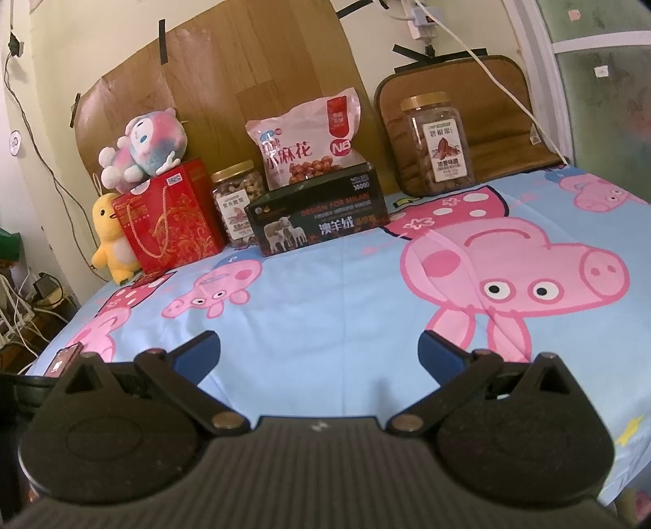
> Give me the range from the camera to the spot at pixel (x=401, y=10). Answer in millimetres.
452 millimetres
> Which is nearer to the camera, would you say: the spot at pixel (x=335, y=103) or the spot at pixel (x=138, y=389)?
The spot at pixel (x=138, y=389)
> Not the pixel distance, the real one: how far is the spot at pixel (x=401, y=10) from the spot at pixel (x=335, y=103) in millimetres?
270 millimetres
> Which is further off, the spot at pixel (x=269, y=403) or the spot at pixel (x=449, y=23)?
The spot at pixel (x=449, y=23)
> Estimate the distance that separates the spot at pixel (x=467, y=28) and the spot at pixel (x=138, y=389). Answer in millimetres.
761 millimetres
